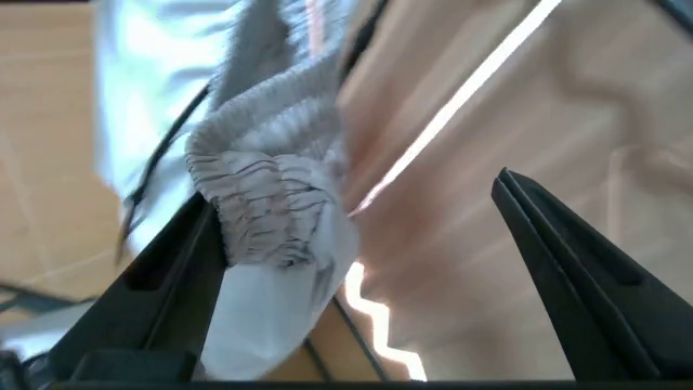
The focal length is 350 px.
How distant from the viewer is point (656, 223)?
0.547 meters

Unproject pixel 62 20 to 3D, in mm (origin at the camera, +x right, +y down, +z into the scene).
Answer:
(-957, -590, 1174)

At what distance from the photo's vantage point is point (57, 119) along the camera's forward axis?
1.026m

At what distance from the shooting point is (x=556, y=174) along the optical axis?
24.33 inches

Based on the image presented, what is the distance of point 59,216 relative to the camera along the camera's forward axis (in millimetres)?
920

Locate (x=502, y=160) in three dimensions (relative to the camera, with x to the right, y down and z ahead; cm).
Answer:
(30.4, -6.4, 67.3)

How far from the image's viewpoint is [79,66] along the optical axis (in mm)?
1121

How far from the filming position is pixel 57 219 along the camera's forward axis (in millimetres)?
915

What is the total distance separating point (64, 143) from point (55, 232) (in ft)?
0.896

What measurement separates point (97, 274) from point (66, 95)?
582 millimetres

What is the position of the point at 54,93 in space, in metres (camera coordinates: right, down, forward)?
(-0.885, -0.307, 1.057)

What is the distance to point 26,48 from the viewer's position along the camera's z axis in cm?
108.7

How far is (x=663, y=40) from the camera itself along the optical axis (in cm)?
43.7

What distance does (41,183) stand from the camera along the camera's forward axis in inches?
36.93
